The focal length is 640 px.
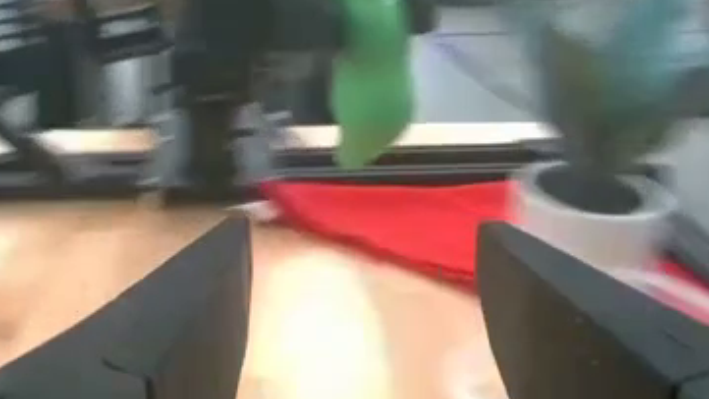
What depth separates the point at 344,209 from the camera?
1.840ft

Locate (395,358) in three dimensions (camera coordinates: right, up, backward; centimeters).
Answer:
(2.5, -9.9, -41.3)

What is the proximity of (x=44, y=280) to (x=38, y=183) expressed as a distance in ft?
0.467

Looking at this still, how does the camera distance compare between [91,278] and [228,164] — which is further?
[228,164]

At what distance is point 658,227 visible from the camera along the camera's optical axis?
1.477 ft

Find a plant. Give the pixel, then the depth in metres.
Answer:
(596, 201), 0.462 metres

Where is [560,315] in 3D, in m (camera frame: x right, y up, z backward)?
(0.025, -0.014, -0.081)

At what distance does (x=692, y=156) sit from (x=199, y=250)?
3312mm

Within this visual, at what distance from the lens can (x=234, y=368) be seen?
0.098 m

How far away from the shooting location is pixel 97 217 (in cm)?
55.3

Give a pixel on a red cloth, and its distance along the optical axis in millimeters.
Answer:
[409, 225], 552 millimeters

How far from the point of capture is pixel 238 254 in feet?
0.312

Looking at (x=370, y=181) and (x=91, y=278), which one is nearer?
(x=91, y=278)

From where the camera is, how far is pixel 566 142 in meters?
0.449

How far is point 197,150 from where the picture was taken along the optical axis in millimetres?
587

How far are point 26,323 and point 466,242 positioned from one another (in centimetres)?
33.6

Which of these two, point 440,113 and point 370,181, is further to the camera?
point 440,113

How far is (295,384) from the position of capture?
1.272ft

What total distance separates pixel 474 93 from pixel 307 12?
133.90 inches
